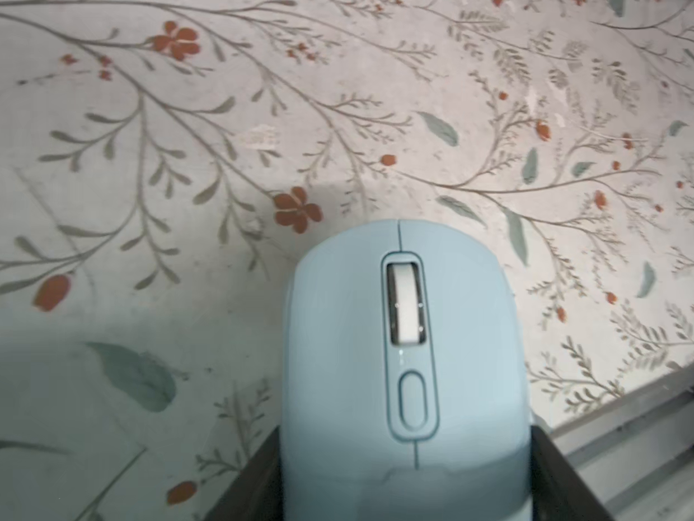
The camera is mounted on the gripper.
| depth at point (536,306) | 187 millimeters |
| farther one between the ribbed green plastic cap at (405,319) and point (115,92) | Not in the image |
| metal rail (x, y) | (643,437) |
| camera-to-point (292,424) distance | 78 millimeters |
| the table at (160,128) z-depth | 144 millimeters |
